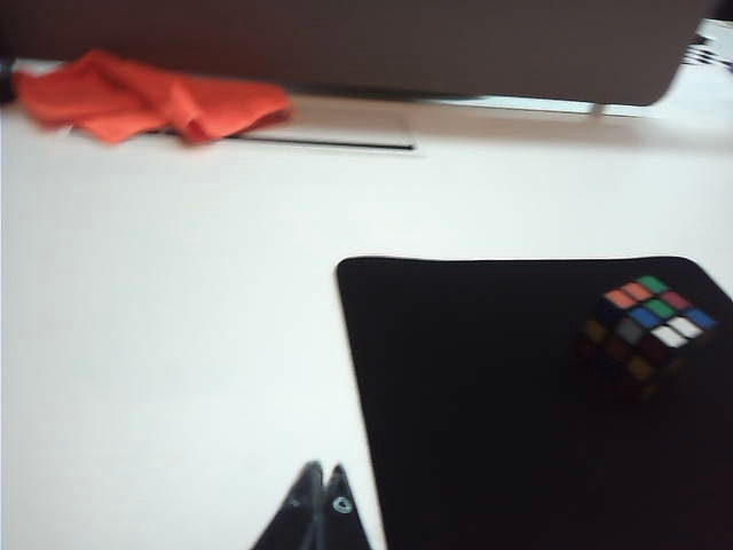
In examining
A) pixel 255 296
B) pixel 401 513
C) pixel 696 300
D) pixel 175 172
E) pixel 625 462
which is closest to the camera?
pixel 401 513

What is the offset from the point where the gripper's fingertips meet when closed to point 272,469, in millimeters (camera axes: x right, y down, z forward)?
(-50, 72, 202)

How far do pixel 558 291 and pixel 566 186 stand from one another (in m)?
0.205

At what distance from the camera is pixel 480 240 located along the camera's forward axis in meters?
0.500

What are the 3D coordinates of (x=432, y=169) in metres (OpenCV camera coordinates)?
(0.064, -0.123, 0.593)

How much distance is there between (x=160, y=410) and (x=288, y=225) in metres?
0.210

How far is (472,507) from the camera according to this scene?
29.4 centimetres

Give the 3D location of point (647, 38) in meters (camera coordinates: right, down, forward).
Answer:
(0.365, -0.321, 0.703)

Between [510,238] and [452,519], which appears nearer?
[452,519]

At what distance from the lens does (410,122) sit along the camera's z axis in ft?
2.233

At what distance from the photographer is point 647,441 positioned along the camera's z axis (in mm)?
345

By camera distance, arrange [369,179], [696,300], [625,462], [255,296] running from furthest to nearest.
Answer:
[369,179], [696,300], [255,296], [625,462]

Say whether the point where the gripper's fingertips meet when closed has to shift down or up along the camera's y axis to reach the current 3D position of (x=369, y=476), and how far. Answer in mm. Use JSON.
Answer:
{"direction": "down", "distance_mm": 78}

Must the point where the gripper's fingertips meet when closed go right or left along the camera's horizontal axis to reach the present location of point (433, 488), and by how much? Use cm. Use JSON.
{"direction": "right", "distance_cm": 4.2}

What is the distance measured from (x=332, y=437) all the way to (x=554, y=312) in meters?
0.220

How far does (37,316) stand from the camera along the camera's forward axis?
35.4 cm

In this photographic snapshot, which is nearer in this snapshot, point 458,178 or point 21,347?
point 21,347

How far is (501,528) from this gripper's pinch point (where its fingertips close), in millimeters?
230

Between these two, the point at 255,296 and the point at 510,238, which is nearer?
the point at 255,296

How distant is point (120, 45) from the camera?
612 millimetres

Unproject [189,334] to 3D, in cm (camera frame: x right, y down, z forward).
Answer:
(-13.0, 4.0, 36.2)

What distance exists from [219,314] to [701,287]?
1.419ft

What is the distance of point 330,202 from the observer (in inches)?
20.15

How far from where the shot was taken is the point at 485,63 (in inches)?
27.30

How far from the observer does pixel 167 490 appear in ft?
0.916

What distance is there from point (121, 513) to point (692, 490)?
0.329 meters

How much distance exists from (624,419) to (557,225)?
0.238 meters
